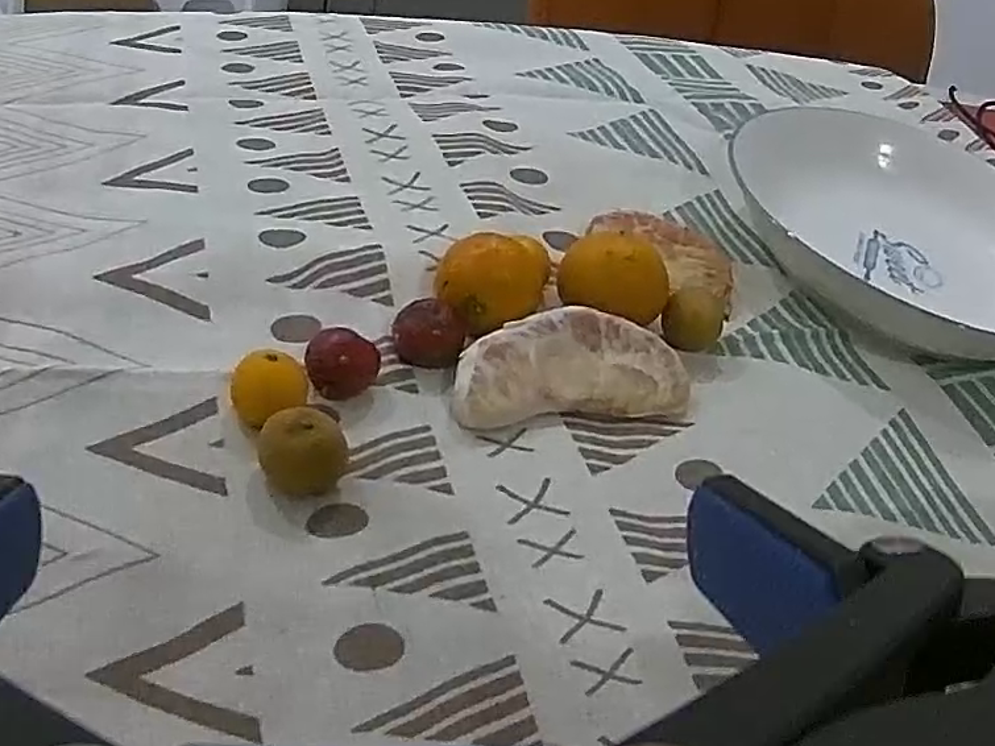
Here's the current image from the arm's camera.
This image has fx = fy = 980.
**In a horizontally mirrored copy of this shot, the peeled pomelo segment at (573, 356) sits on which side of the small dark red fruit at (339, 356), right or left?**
left

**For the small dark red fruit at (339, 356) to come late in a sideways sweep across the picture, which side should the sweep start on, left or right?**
right

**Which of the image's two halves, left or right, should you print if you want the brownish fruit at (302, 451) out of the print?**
right

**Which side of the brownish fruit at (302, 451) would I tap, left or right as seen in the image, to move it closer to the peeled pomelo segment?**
left

